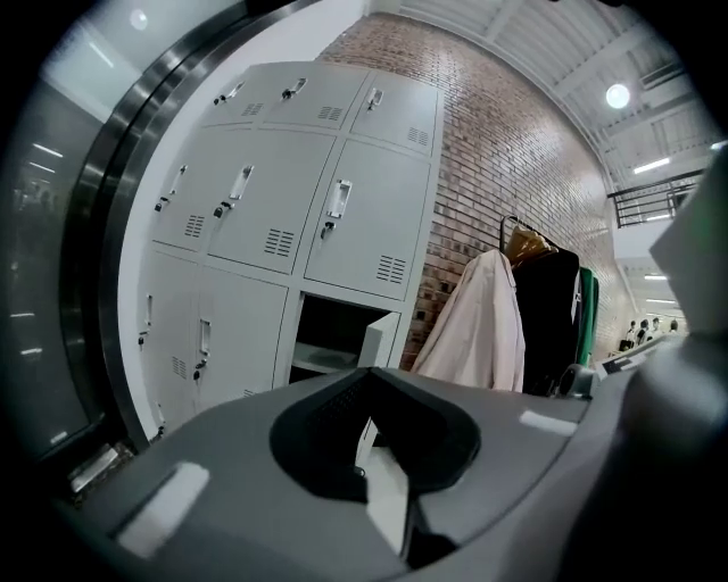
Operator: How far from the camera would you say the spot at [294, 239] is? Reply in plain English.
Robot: The spot at [294, 239] has a depth from the camera of 15.5 inches.
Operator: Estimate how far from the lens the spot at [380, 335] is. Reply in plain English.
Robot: The range from the camera to the spot at [380, 335] is 7.7 inches.
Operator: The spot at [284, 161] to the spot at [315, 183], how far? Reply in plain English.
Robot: A straight line from the spot at [284, 161] to the spot at [315, 183] would be 4.7 inches long.
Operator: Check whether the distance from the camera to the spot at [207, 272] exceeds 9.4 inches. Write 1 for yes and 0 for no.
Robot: 1
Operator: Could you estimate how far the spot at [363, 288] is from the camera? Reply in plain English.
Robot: Relative to the camera, the spot at [363, 288] sits at a depth of 16.4 inches.
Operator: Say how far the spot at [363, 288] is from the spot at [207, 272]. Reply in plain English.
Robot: A straight line from the spot at [363, 288] to the spot at [207, 272] would be 16.7 inches long.
